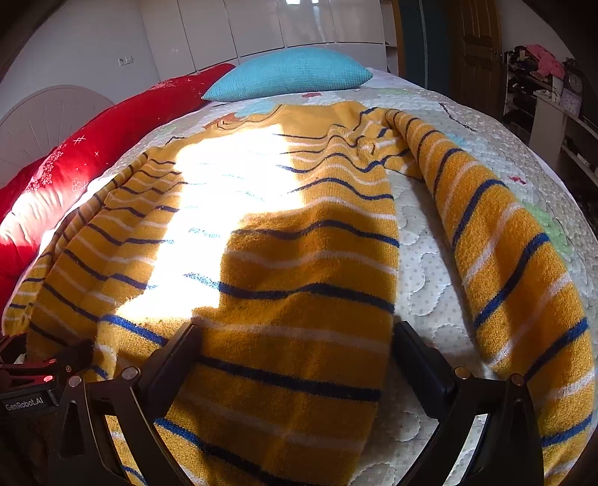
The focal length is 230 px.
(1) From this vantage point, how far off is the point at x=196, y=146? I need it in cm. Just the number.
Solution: 30.6
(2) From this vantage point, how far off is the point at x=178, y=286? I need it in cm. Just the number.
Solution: 12.4
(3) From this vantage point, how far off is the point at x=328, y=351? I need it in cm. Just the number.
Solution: 8.5
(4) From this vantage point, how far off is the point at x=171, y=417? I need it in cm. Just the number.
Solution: 7.4
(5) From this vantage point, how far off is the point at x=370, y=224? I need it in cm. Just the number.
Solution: 13.0
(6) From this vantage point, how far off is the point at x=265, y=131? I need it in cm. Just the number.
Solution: 27.0
